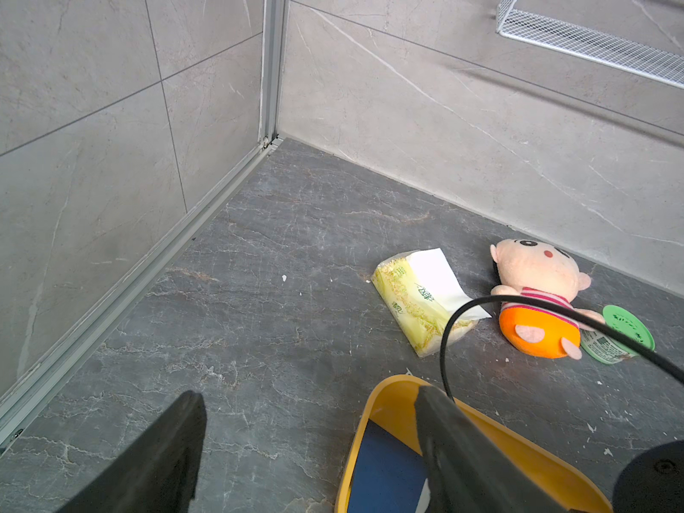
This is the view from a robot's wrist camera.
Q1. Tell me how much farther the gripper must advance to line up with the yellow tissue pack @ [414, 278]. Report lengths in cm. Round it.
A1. about 28 cm

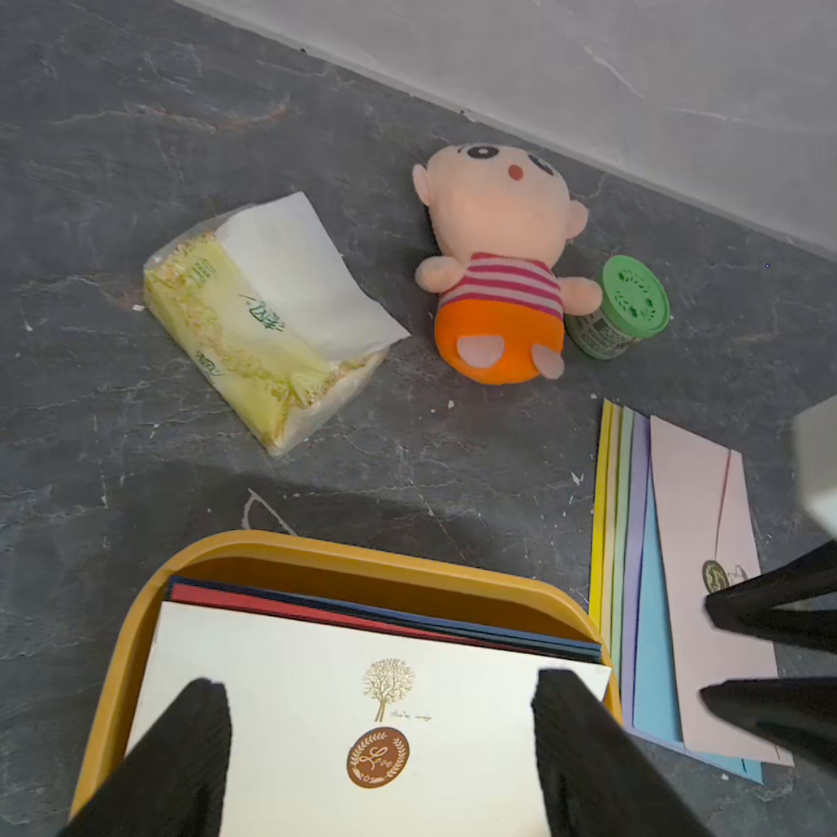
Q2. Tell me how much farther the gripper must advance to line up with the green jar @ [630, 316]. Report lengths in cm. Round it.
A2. about 35 cm

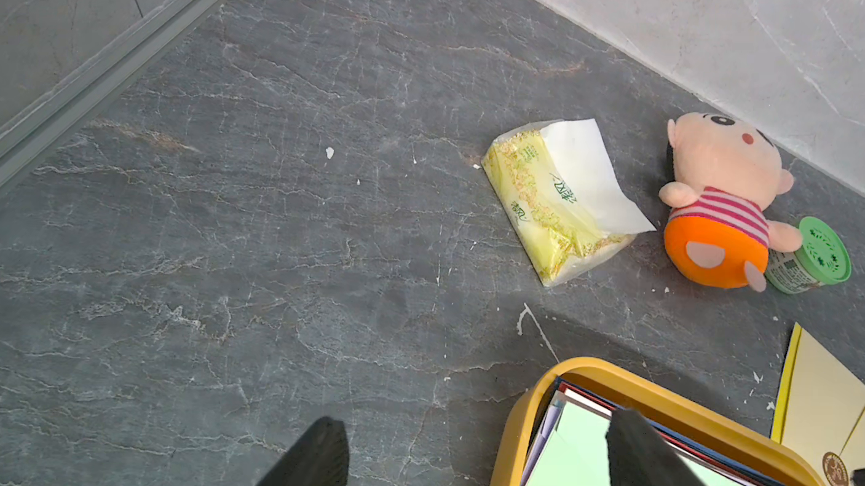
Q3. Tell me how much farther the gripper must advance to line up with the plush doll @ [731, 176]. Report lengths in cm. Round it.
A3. about 30 cm

